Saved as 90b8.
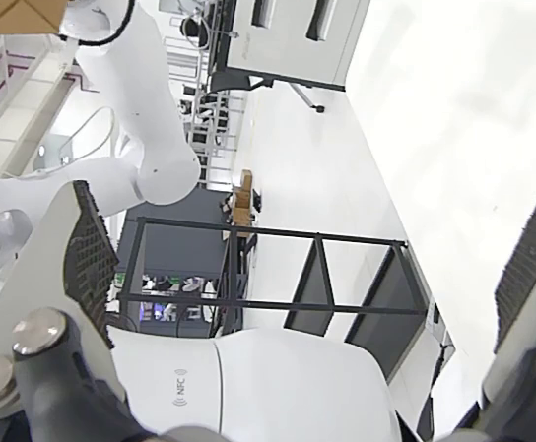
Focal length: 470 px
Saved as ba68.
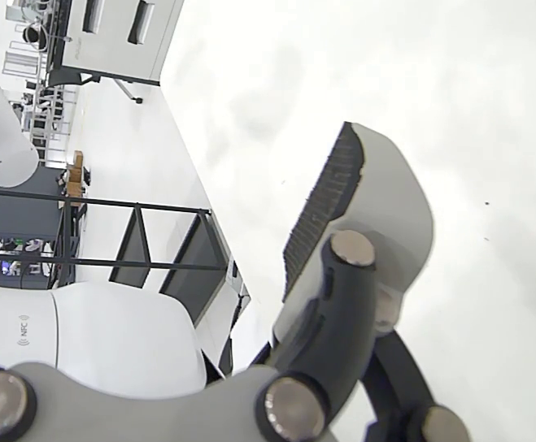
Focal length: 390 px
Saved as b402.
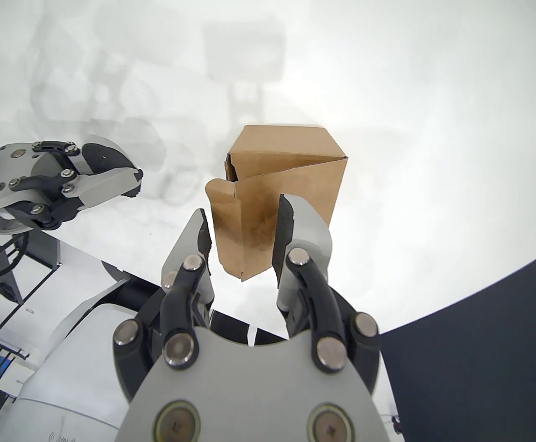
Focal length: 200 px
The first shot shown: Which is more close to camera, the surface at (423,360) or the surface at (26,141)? surface at (423,360)
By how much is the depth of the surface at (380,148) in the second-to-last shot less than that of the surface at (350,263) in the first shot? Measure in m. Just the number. 2.49
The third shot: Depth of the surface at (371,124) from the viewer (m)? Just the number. 0.19
